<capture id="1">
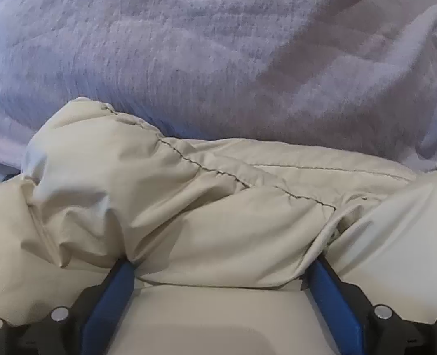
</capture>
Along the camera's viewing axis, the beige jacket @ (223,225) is 10 cm out.
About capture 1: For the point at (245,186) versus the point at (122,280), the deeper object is the point at (245,186).
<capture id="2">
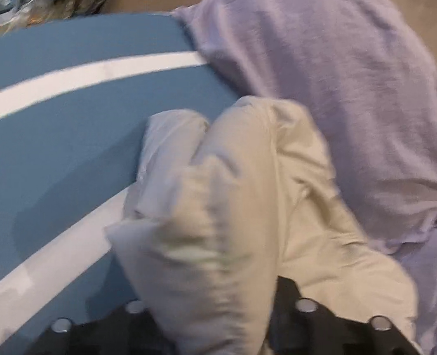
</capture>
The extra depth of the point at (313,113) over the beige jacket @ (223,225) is 28 cm.
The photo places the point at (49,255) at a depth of 12 cm.
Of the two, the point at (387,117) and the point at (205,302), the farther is the point at (387,117).
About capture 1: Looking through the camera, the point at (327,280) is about 9 cm away.
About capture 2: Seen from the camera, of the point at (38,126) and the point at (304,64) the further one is the point at (304,64).
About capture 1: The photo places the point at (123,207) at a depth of 9 cm.
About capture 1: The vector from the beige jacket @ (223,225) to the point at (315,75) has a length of 12 cm.
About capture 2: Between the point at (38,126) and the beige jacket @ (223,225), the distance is 17 cm.
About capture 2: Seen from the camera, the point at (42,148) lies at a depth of 15 cm.
